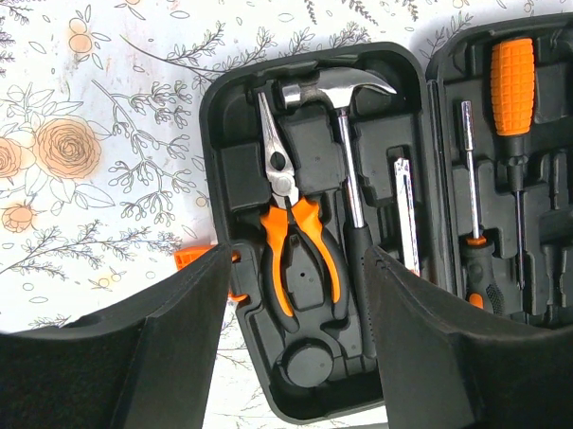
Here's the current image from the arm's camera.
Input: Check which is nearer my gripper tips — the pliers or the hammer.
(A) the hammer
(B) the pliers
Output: B
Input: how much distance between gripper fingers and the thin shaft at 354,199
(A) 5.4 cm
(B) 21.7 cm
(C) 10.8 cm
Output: C
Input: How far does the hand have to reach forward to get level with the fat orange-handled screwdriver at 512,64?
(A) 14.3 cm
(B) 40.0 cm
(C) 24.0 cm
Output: A
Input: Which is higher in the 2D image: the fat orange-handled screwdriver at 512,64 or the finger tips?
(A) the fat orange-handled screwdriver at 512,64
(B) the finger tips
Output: A
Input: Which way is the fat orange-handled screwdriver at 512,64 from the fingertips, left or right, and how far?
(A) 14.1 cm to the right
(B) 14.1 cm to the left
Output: A
